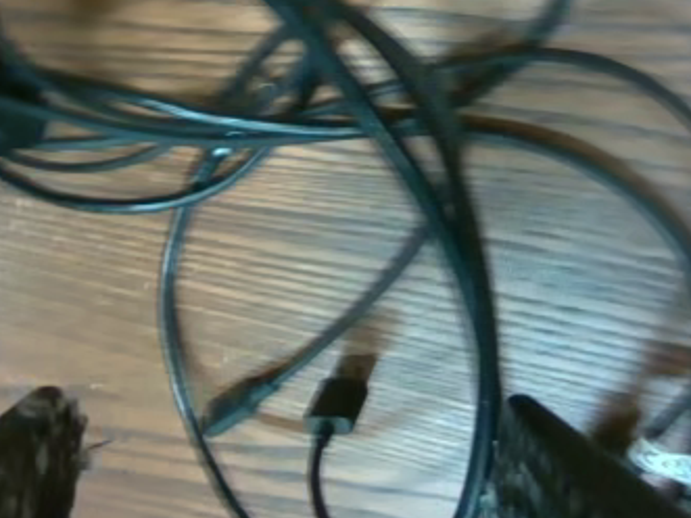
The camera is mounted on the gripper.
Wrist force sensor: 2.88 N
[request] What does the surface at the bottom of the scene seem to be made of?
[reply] It seems to be made of wood.
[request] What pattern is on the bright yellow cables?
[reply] The cables are black, not yellow.
[request] how far do I still have to push forward to be even with the point @ (x=673, y=464)
Tell me briefly.
[reply] Approximately 6.8cm.
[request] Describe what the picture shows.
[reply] Several dark cables lie tangled on a brown, grained surface, with dark gripper parts at the bottom corners of the view.
[request] In the wrist camera's image, what's the vertical gap between the point @ (x=673, y=464) and the gripper's pointing direction? Tell me briefly.
[reply] About 8.1cm down.
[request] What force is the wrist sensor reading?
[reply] 2.88 N
[request] how far is the black plug @ (x=345, y=395) in front of gripper along the direction its pointing
Tell me briefly.
[reply] 10.2cm along the approach axis.
